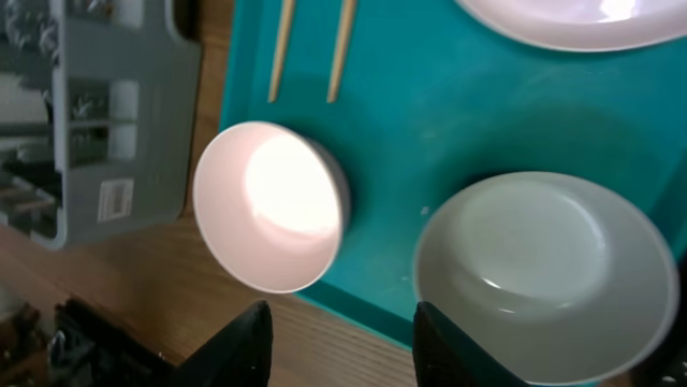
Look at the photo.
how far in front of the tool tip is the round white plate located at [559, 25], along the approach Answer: 13.1 cm
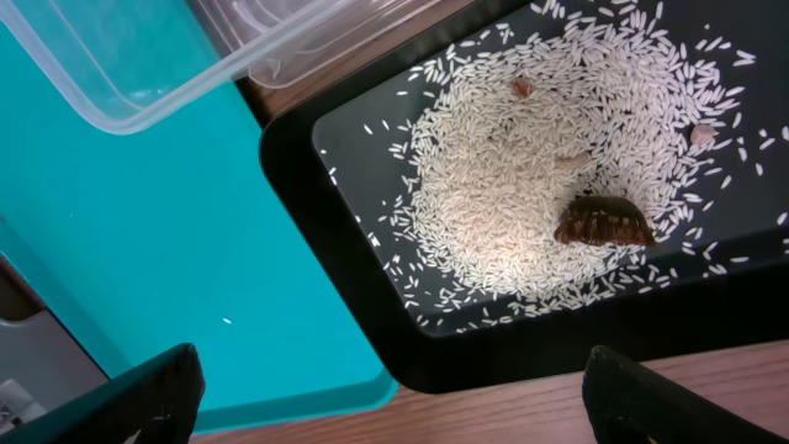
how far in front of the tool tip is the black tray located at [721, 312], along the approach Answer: 9.5 cm
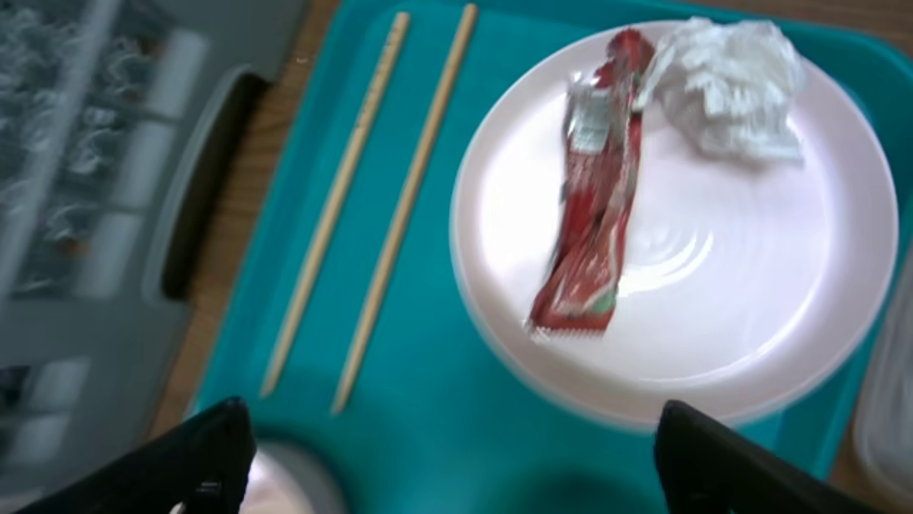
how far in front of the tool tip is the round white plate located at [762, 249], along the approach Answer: 12.0 cm
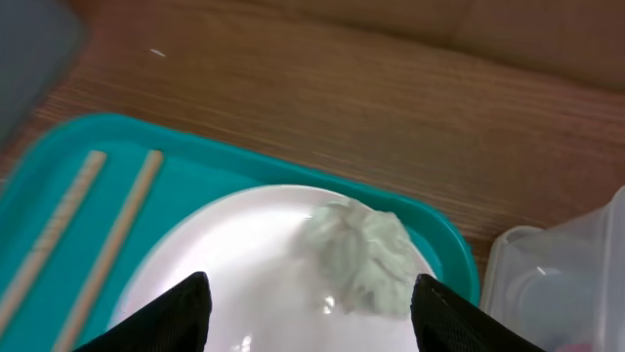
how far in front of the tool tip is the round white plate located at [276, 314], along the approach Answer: 6.2 cm
